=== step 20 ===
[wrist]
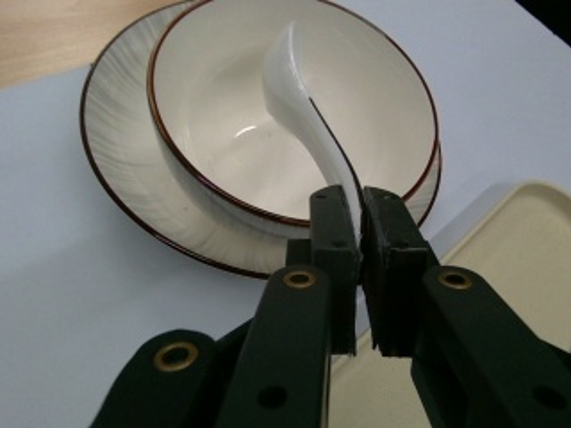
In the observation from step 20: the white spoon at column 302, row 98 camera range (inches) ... 5.4
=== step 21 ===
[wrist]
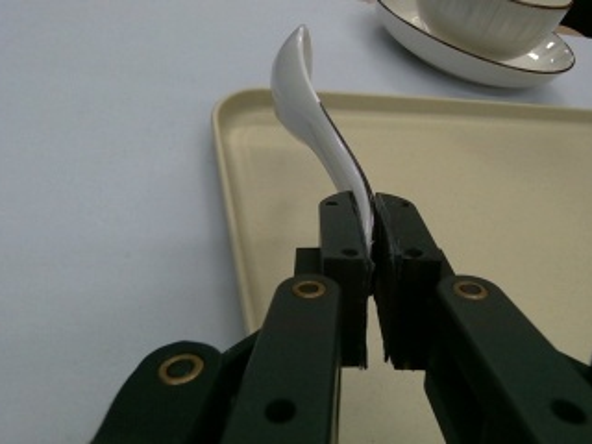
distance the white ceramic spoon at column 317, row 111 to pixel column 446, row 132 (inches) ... 5.7
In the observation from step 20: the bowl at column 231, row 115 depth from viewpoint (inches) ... 8.1
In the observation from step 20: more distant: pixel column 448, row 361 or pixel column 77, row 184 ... pixel column 77, row 184
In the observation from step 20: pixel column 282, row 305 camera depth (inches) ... 2.6
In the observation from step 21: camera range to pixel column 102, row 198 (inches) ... 6.7
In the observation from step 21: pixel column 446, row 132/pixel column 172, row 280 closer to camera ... pixel column 172, row 280
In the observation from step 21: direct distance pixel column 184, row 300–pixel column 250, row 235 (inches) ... 1.5
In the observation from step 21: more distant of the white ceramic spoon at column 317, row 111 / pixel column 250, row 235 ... pixel column 250, row 235
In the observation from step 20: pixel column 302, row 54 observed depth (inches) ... 7.2
